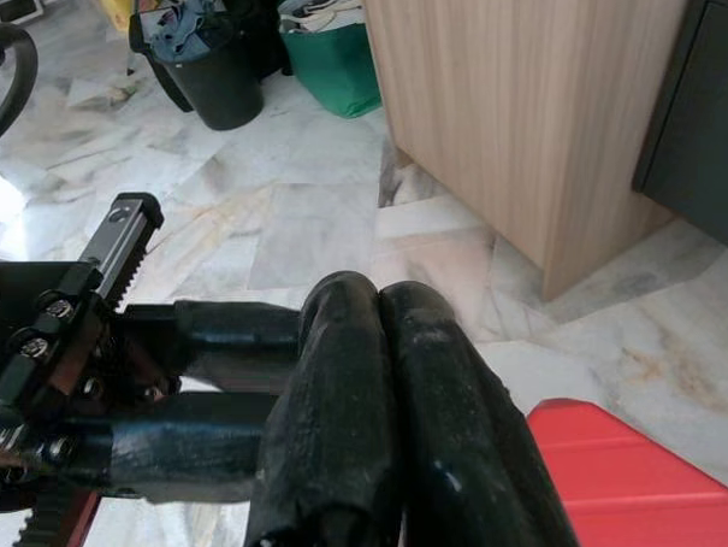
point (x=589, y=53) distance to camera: 58.3 cm
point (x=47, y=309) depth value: 11.2 cm
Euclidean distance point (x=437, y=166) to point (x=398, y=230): 18.4 cm
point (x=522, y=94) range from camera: 69.4 cm
